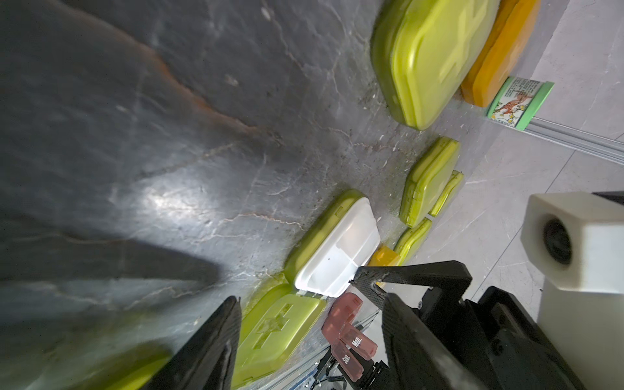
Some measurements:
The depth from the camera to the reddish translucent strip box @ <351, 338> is 248 mm.
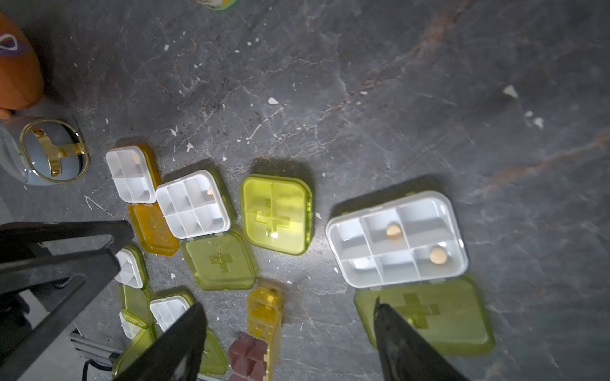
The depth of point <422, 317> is 196 mm.
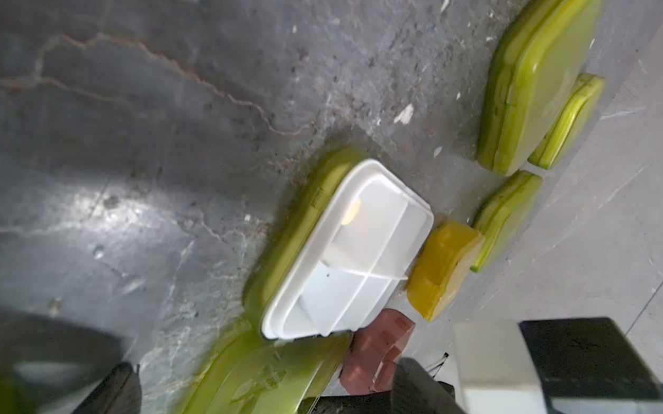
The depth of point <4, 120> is 46 mm.
